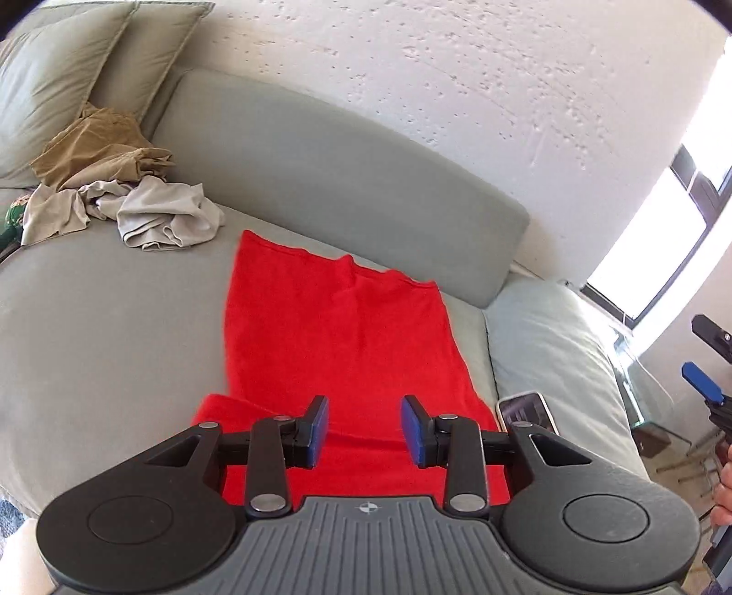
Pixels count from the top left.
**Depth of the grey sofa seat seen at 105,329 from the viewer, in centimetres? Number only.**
28.3

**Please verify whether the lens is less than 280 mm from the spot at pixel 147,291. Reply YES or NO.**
NO

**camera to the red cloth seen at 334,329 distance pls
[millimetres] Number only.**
465

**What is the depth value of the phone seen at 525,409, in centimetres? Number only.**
48.5

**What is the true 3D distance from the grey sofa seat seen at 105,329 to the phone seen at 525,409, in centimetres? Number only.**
57.8

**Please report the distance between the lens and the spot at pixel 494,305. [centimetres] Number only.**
71.8

